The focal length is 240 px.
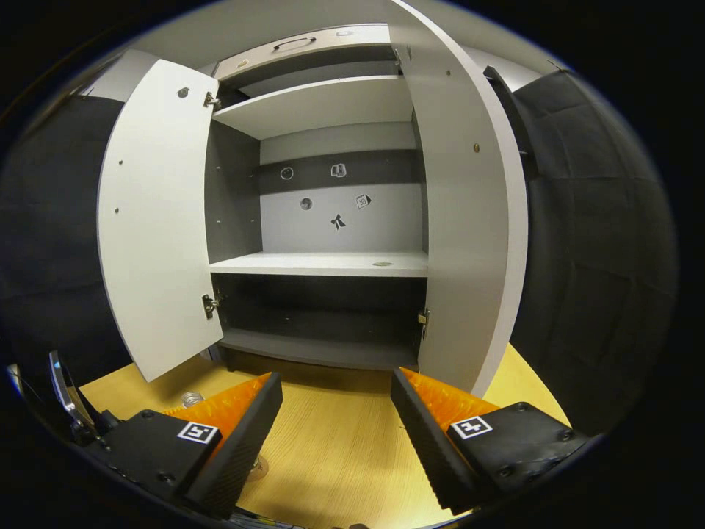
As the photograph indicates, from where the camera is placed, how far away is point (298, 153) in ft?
1.983

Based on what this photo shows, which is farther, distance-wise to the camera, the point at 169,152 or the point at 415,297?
the point at 415,297

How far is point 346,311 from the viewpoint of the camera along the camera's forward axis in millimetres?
717

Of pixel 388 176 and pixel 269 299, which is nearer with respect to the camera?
pixel 388 176

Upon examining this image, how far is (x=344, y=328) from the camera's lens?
2.022 ft

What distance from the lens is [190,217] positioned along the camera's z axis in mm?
392

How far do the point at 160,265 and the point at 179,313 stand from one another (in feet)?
0.404

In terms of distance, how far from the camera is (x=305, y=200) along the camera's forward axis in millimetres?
634

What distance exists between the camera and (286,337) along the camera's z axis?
56.2 cm

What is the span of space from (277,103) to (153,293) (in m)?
0.537

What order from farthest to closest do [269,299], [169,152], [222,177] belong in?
[269,299] > [222,177] > [169,152]

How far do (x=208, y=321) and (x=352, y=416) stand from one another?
0.409 metres

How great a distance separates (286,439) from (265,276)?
0.559m

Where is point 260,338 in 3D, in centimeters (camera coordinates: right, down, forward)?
(-23.7, 21.9, 54.9)

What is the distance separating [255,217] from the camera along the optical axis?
0.637 m

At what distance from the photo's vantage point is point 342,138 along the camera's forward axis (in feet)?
1.887

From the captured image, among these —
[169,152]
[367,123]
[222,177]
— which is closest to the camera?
[169,152]

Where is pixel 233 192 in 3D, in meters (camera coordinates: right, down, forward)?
(-0.308, -0.220, 0.530)

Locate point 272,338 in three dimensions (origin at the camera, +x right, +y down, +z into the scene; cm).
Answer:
(-20.4, 21.7, 55.3)

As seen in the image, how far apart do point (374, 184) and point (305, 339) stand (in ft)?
1.612

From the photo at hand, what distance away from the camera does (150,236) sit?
0.298m

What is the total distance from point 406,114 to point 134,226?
2.239 feet

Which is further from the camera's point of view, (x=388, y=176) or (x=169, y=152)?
(x=388, y=176)
